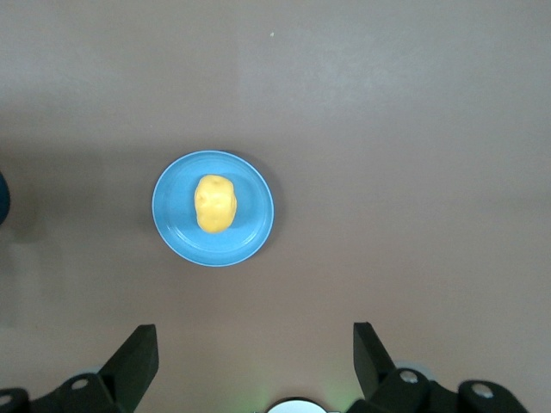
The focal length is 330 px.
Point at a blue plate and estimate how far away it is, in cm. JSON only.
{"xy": [228, 247], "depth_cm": 57.4}
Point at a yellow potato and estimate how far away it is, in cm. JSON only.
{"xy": [215, 197], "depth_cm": 50.1}
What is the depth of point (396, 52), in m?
0.491
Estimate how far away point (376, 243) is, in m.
0.582
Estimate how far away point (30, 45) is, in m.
0.495
